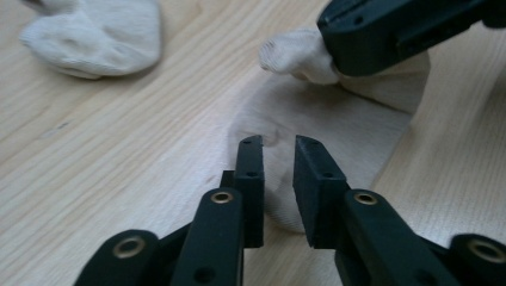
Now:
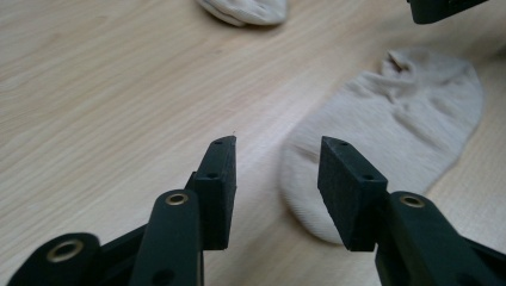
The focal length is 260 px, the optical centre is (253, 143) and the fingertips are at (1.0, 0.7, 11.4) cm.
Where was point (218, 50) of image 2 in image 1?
[62, 124]
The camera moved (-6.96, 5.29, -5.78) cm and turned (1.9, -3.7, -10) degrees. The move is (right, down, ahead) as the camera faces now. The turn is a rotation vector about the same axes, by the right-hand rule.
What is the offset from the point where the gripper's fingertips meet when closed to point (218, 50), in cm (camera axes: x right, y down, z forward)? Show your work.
Match in image 1: (62, 124)
Lens distortion: small
Corrected for the turn = (62, 124) rotated by (-1.9, 3.7, 10) degrees = (92, 103)
Parallax in x = 92 − 218 = -126 px
Pixels from centre = 92 − 253 = -161 px
Depth = (focal length × move right − pixels from centre × move ahead) / parallax = (260 × (-6.96) − (-161) × (-5.78)) / (-126) = (-1809.6 − 930.58) / (-126) = -2740.18 / (-126) = 21.7 cm
Right of the camera = (x − centre x) × depth / focal length = (218 − 253) × 21.7 / 260 = -2.9 cm
Down from the camera = (y − centre y) × depth / focal length = (50 − 143) × 21.7 / 260 = -7.8 cm
Offset = (right, down, depth) − fingertips = (-2.9, -7.8, 21.7) − (1.0, 0.7, 11.4) = (-3.9, -8.5, 10.3) cm
Between the fingers? no
